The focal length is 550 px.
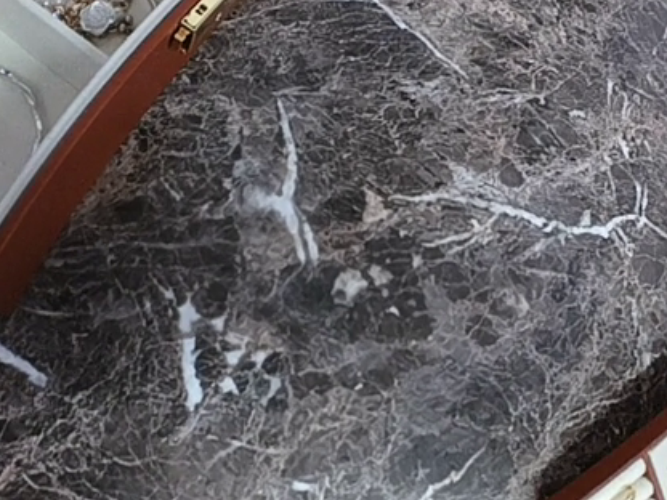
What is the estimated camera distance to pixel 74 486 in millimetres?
166

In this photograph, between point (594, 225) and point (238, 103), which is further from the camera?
point (594, 225)

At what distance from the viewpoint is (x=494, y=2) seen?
298 millimetres

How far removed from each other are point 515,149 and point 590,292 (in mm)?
90

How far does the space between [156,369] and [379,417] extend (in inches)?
3.59

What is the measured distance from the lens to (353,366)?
0.217 m

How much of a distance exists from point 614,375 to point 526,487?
0.089 meters

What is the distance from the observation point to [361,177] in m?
0.236

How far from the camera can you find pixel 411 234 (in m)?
0.240

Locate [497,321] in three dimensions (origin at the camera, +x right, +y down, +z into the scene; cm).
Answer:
(7.8, 3.3, 25.1)

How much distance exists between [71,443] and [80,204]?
0.085 meters

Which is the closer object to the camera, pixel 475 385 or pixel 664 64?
pixel 475 385

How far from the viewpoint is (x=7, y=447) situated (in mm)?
159

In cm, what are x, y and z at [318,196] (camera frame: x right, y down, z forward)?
(-0.6, -2.2, 22.6)

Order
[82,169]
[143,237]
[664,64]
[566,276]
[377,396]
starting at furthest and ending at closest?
[664,64] > [566,276] > [377,396] > [143,237] > [82,169]

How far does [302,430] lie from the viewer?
8.00 inches

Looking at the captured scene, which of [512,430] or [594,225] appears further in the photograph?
[594,225]

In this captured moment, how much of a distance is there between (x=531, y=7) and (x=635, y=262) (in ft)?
0.571

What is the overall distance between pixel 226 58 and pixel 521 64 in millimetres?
172

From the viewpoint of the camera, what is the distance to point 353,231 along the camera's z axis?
22.9cm

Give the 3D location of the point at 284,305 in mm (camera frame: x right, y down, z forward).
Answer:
(-19, 21, 211)

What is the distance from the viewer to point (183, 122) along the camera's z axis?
209mm

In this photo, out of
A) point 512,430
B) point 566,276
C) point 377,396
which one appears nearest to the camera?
point 377,396
